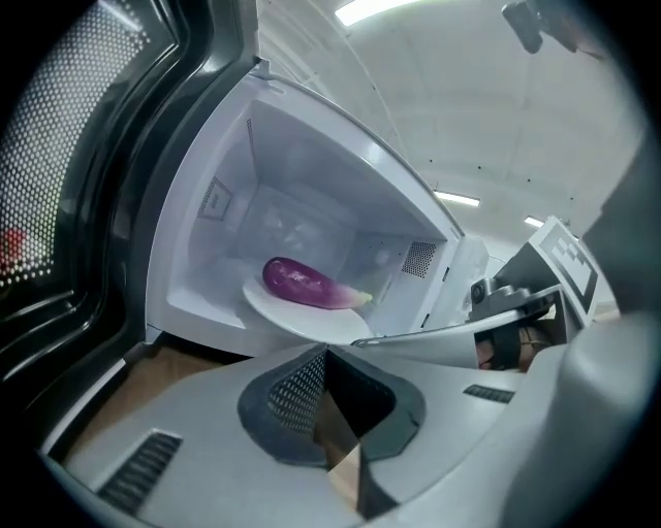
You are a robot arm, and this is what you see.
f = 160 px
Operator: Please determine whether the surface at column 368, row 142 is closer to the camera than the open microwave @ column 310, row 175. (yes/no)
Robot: Yes.
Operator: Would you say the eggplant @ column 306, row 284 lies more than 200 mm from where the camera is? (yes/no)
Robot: No.
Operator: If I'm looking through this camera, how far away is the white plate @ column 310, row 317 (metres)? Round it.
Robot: Looks like 0.15 m.
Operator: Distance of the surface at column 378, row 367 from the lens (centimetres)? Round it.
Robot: Close to 7 cm.
